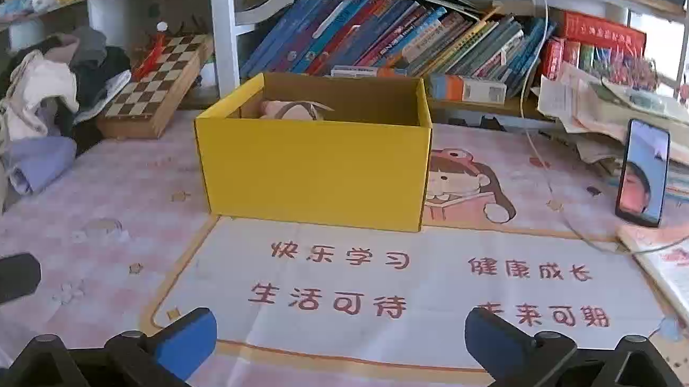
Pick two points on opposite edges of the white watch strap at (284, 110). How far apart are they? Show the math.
Real span ≈ 10.1 cm
Edges: (260, 110), (329, 110)
Span in pixels = 329 - 260 = 69 px
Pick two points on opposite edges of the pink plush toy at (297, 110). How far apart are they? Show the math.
Real span ≈ 9.6 cm
Edges: (262, 109), (328, 111)
Span in pixels = √((328 - 262)² + (111 - 109)²) = 66 px
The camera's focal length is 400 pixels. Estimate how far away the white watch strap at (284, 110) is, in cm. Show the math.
Depth = focal length · real span / span in pixels = 400 · 10.1 / 69 = 58.6 cm
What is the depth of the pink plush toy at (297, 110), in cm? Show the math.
Depth = focal length · real span / span in pixels = 400 · 9.6 / 66 = 58.2 cm
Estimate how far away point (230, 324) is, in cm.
30.8
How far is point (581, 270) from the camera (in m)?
0.357
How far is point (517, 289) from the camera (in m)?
0.339
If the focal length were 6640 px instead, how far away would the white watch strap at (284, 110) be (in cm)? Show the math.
Depth = focal length · real span / span in pixels = 6640 · 10.1 / 69 = 971.9 cm
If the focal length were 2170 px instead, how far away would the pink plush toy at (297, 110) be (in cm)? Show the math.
Depth = focal length · real span / span in pixels = 2170 · 9.6 / 66 = 315.6 cm
